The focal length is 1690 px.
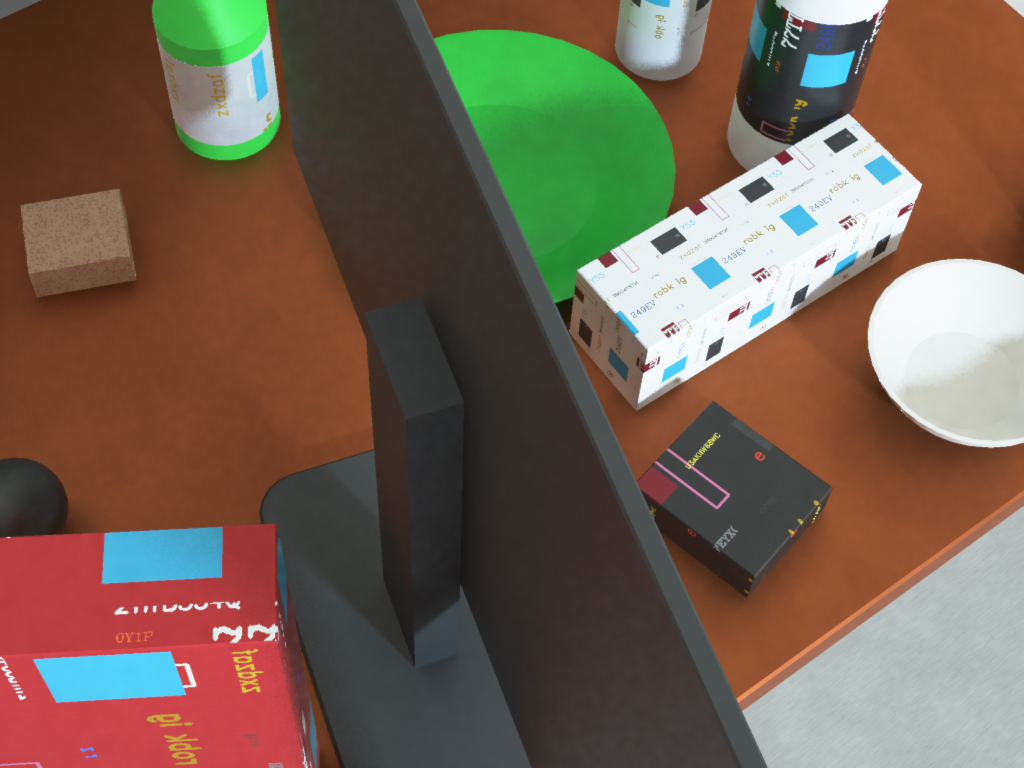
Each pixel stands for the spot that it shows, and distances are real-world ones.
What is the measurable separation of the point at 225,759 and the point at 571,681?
189 mm

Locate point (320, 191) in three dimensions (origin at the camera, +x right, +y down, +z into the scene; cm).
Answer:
(-10.5, -10.6, 92.9)

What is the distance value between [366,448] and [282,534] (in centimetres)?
7.7

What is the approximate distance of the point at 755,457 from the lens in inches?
38.12

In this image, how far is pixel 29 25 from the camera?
3.794 feet

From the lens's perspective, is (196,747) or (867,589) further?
(867,589)

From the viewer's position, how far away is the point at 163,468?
3.227ft

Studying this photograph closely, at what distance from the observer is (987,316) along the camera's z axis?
104.3 cm

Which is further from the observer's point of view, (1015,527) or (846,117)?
(1015,527)

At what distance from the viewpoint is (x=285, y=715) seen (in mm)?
711

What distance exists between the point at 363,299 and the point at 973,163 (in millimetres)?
461

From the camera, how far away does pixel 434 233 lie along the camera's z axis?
655 mm

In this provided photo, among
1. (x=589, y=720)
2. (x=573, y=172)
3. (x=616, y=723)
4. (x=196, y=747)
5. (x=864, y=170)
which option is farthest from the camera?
(x=573, y=172)

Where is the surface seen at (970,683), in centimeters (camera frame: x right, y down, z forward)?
(52.3, 34.1, 192.4)

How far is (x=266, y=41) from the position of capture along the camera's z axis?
1.044 metres

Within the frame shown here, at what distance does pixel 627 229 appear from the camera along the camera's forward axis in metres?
1.065

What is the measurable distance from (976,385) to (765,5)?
263 mm
